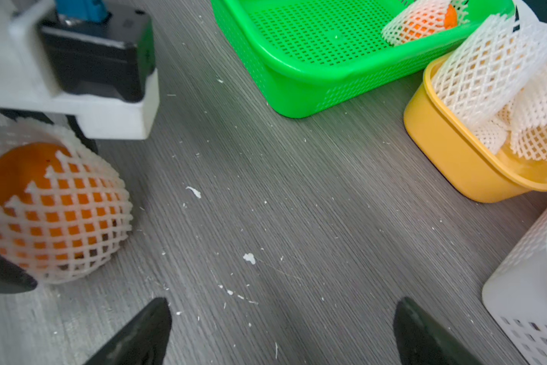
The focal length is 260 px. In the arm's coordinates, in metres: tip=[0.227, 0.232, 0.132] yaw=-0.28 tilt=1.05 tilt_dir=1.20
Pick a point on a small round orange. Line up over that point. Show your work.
Small round orange: pixel (8, 173)
Going straight down, the gripper lands at: (260, 327)
Offset right in the picture ≈ -0.152 m
Offset up in the picture ≈ 0.062 m
Picture right, in the arm's axes = (cos(yaw), sin(yaw)) = (cos(-0.28), sin(-0.28)) = (0.961, -0.276)
Picture up, in the arm's axes = (-sin(yaw), cos(yaw)) = (0.276, 0.961)
Move = offset right × picture right + offset up × picture up = -0.152 × (0.961, -0.276) + 0.062 × (0.276, 0.961) = (-0.129, 0.102) m
Target = tip + move = (0.227, 0.232) + (-0.129, 0.102) = (0.098, 0.334) m
Length of the move = √((-0.129)² + 0.102²) = 0.164 m
Already lined up (within 0.02 m)? 0.164 ≥ 0.02, so no
